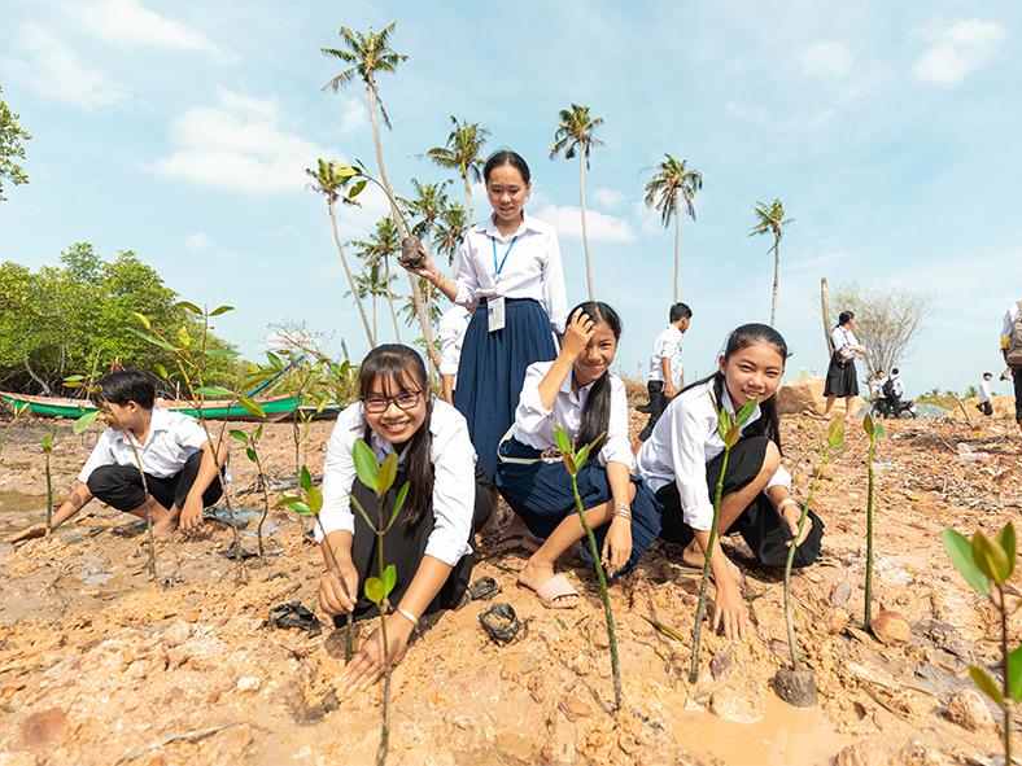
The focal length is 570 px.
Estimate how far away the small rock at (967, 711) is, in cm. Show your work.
Endpoints: (946, 713), (992, 713)
Actual size ≈ 12.5 cm
Apparent size = 992 − 946 = 46 px
Distance from the camera = focal length × actual size ÷ apparent size = 570 × 12.5 ÷ 46 = 154.9 cm
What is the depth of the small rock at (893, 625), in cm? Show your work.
Endpoints: (871, 628), (911, 629)
Actual size ≈ 14.1 cm
Apparent size = √((911 − 871)² + (629 − 628)²) = 40 px
Distance from the camera = focal length × actual size ÷ apparent size = 570 × 14.1 ÷ 40 = 200.9 cm
